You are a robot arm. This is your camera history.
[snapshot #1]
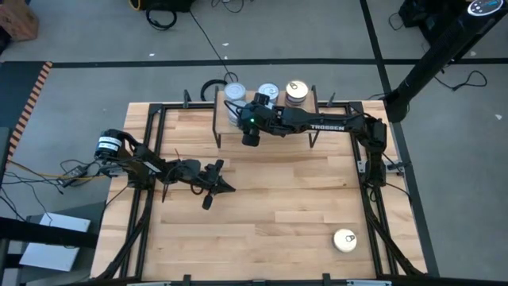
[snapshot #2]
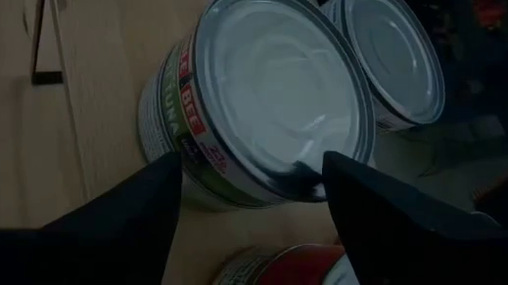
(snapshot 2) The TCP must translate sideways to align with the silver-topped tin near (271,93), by 7 mm to the right.
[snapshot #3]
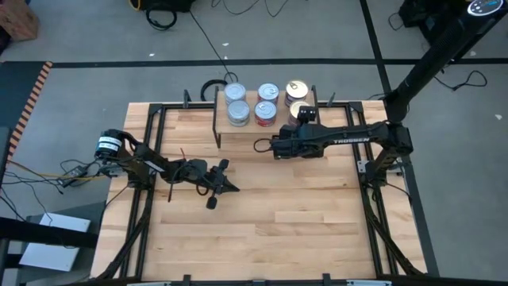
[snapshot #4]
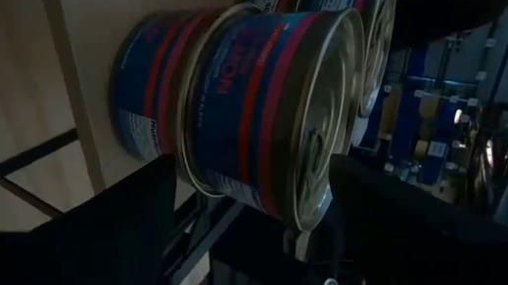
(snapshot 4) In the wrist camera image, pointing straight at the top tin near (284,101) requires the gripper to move up.
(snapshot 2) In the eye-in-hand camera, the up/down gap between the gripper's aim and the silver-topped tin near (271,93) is 21 mm up.
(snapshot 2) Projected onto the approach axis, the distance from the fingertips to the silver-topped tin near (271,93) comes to 14 mm.
